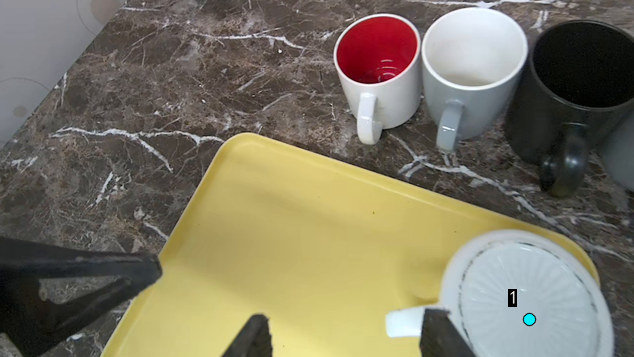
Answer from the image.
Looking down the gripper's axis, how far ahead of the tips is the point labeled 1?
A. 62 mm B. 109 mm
A
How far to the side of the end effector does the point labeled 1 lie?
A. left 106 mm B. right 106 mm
B
